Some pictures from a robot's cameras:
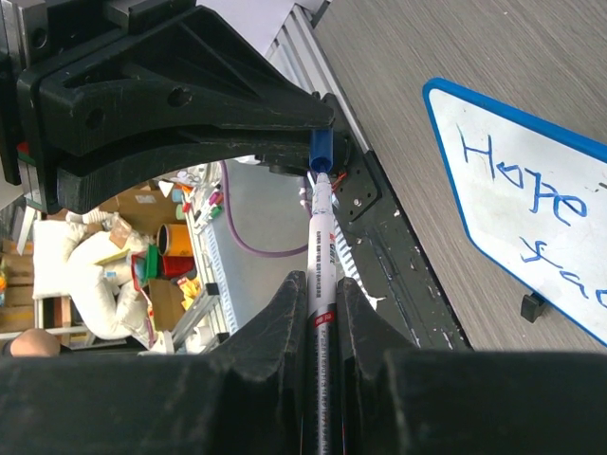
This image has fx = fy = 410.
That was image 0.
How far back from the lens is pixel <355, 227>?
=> approx. 57.2 cm
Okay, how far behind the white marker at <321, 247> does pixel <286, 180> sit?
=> approx. 57.2 cm
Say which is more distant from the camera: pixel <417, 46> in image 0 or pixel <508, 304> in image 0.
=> pixel <417, 46> in image 0
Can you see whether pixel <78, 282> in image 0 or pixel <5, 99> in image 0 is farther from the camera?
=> pixel <78, 282> in image 0
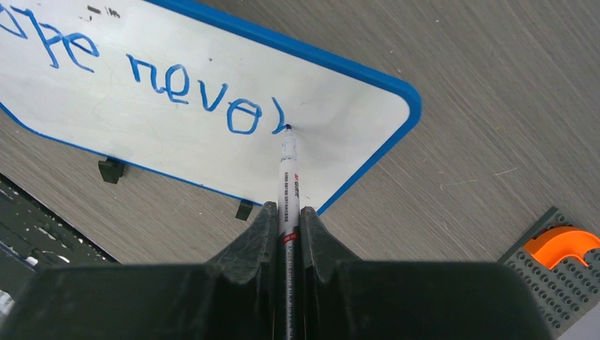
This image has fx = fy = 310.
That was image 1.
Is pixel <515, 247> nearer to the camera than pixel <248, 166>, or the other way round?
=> pixel <248, 166>
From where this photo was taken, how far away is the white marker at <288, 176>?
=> approx. 15.2 cm
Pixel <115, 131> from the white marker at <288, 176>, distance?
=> approx. 18.2 cm
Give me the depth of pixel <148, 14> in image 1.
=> approx. 13.9 cm
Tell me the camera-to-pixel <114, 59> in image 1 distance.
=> approx. 17.2 cm
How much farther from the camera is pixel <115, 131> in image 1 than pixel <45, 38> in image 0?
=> 12.1 cm
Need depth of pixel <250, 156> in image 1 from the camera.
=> approx. 23.5 cm
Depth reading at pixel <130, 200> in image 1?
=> approx. 33.6 cm
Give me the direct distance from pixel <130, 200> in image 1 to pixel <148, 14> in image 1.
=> approx. 25.0 cm
